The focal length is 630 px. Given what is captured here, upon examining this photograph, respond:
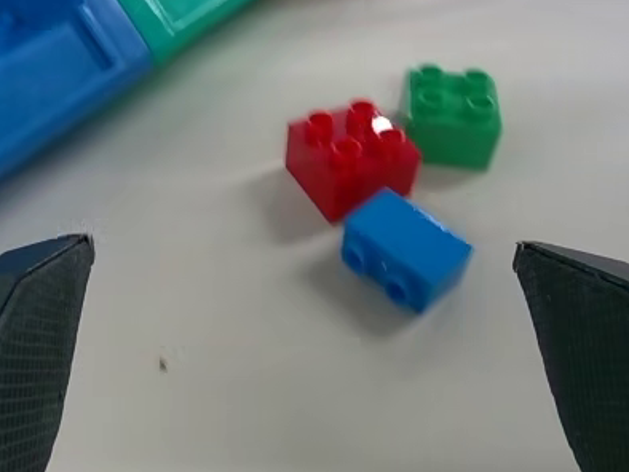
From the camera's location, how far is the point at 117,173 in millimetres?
212

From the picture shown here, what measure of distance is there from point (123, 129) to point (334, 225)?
0.291 ft

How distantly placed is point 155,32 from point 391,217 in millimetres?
103

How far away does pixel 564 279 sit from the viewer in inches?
3.68

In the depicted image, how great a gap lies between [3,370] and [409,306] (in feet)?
0.430

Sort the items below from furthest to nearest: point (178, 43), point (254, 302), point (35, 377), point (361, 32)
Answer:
point (361, 32)
point (178, 43)
point (254, 302)
point (35, 377)

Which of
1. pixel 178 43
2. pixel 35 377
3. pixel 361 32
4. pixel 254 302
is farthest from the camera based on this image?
pixel 361 32

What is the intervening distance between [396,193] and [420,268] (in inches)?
1.70

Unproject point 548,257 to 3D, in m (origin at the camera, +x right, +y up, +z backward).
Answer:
(0.036, -0.003, -0.100)

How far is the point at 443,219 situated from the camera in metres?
0.208

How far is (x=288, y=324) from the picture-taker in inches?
6.92

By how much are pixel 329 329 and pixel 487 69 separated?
0.493 feet

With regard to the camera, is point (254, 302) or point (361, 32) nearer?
point (254, 302)

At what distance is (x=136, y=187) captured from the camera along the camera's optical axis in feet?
0.686

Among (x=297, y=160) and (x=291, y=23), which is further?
(x=291, y=23)

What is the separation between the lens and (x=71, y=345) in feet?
0.299

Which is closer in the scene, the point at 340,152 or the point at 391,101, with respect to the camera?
the point at 340,152

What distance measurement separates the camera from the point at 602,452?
82 mm

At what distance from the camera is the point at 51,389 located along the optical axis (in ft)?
0.265

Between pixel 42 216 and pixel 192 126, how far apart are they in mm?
65

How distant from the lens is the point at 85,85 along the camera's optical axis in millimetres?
191

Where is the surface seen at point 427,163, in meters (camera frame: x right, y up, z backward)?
(0.039, 0.026, -0.226)

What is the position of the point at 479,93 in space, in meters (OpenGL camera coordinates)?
(0.058, 0.051, -0.227)
